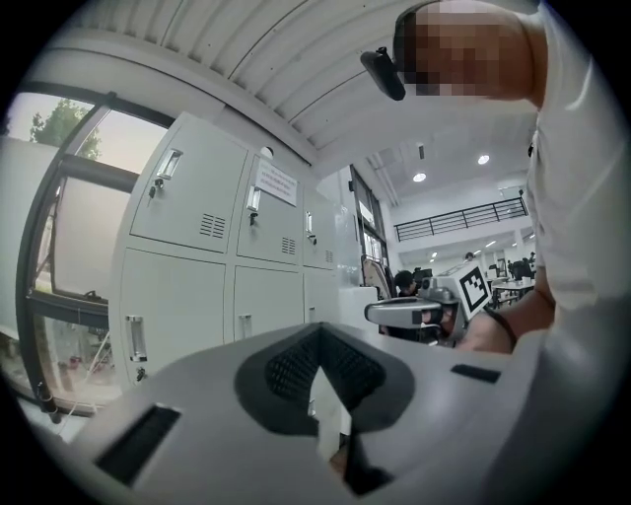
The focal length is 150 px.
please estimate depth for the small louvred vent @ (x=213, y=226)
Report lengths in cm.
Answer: Roughly 36.9 cm
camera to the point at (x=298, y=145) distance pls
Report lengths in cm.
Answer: Roughly 133.7 cm
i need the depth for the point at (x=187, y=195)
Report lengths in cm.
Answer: Roughly 31.5 cm
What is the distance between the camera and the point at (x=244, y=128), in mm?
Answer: Roughly 963 mm
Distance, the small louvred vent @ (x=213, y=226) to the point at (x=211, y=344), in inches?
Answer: Roughly 12.7 in
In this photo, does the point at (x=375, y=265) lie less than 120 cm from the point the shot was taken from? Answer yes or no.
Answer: No
